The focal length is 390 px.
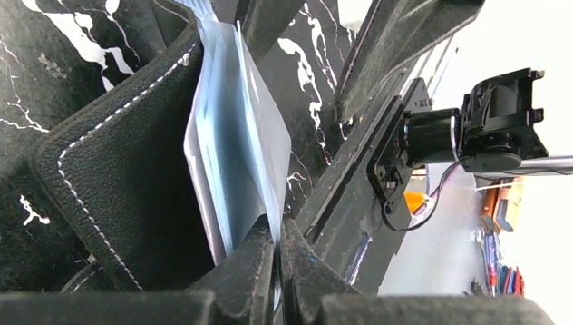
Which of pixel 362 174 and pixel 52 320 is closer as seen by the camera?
pixel 52 320

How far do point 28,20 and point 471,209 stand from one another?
0.71 meters

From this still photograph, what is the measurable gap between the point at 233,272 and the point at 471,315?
6.5 cm

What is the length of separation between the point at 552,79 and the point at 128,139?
392 millimetres

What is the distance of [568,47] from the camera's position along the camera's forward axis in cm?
59.5

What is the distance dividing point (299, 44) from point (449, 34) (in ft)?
0.60

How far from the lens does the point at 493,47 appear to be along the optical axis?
2.124 ft

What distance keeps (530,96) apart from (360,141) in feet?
0.53

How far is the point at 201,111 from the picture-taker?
10.8 cm

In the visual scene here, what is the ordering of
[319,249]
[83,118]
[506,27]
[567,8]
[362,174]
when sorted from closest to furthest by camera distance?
[83,118] → [319,249] → [362,174] → [567,8] → [506,27]

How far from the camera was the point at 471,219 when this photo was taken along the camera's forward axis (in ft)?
2.31

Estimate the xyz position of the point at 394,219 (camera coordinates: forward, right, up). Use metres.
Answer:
(0.445, 0.123, -0.065)

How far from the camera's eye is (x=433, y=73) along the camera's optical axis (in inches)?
22.82

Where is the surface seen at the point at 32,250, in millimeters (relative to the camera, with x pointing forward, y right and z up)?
(162, -107, -37)

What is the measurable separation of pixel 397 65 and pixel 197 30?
7.5cm

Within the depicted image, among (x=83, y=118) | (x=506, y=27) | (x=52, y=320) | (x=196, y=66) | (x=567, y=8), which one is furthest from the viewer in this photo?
(x=506, y=27)

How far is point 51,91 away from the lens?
17.3 cm

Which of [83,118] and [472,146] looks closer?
[83,118]

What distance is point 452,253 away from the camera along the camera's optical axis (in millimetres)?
615

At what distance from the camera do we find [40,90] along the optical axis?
0.17 meters

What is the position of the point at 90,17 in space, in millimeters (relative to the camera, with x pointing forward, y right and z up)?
(189, -94, 69)

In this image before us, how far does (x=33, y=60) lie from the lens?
16.8 cm

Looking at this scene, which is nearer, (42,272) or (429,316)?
(429,316)
